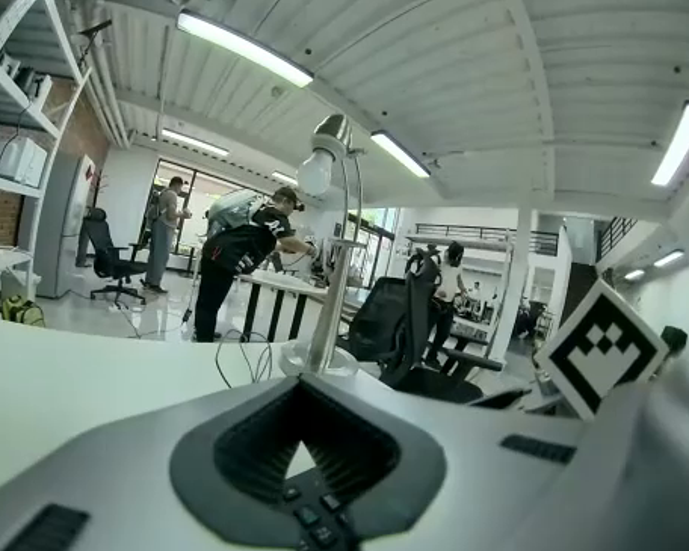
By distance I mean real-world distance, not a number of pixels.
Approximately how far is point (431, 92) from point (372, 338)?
2417 millimetres

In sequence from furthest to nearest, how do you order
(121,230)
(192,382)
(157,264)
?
(121,230) → (157,264) → (192,382)

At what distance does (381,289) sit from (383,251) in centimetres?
379.4

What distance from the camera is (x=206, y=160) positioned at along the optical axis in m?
3.926

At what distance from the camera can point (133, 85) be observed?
168.6 centimetres

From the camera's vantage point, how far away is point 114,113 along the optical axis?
1.764 m

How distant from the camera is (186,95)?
213.6 centimetres

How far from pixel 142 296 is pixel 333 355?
279.5cm

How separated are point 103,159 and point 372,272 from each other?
6.080 meters

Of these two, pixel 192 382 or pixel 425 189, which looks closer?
pixel 192 382

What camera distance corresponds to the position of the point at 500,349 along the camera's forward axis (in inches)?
133.36

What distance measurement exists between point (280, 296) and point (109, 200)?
13.862 ft

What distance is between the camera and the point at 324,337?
0.411 m

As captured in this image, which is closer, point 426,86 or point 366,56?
point 366,56

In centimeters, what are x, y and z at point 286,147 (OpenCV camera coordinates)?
(-96.5, -228.5, 359.8)

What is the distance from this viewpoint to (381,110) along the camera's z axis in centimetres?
237.4

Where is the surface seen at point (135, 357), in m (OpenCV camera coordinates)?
(-0.301, 0.128, 0.241)

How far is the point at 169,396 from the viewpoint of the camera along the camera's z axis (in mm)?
210

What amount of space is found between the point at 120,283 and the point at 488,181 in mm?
5410

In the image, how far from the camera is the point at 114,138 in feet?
8.038

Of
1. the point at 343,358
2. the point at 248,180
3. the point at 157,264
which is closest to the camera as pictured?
the point at 343,358

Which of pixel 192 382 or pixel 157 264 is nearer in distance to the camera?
pixel 192 382

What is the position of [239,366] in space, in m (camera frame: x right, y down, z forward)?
(-0.171, 0.155, 0.342)
